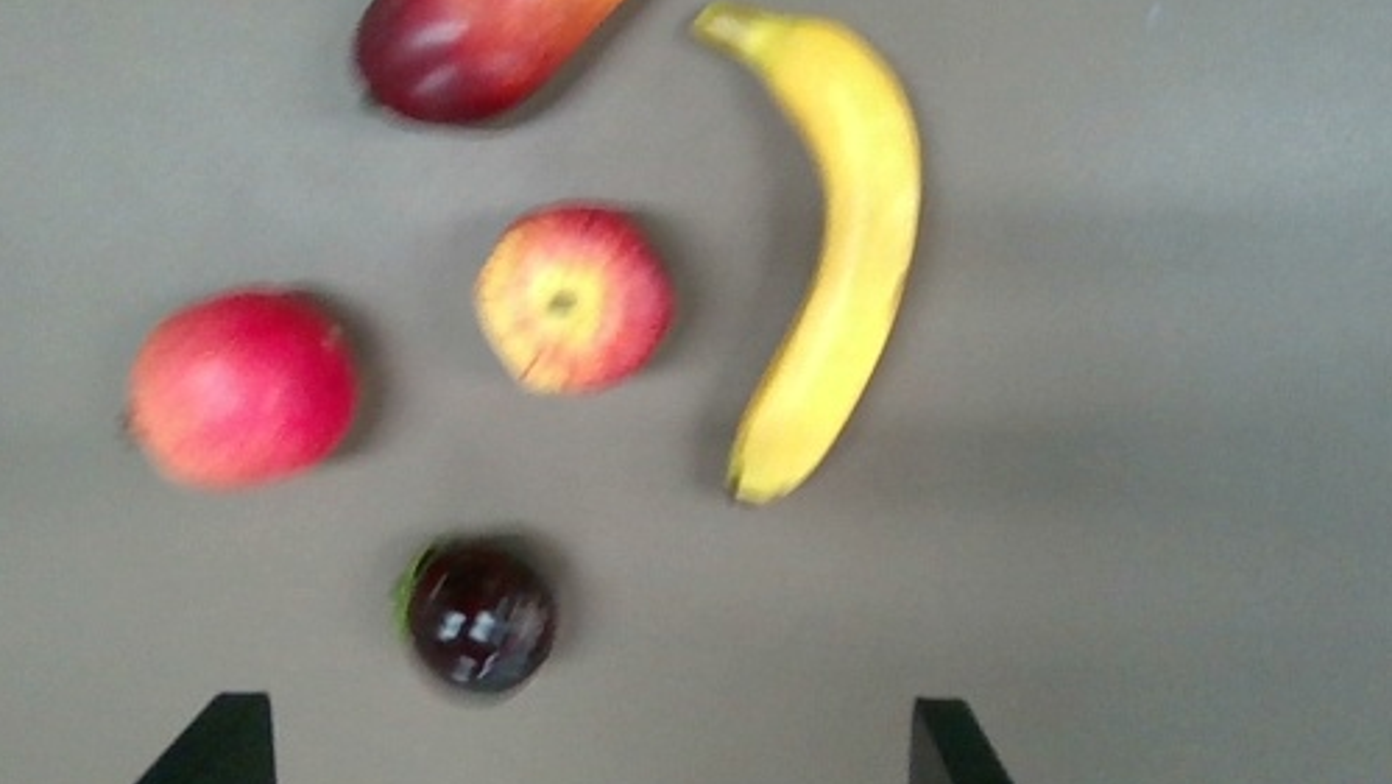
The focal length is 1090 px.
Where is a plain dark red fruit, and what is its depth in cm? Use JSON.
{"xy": [478, 612], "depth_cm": 40.8}
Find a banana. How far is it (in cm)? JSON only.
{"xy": [827, 79], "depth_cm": 39.2}
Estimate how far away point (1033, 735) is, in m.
0.456
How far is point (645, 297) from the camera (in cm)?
37.8
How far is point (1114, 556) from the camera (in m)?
0.445
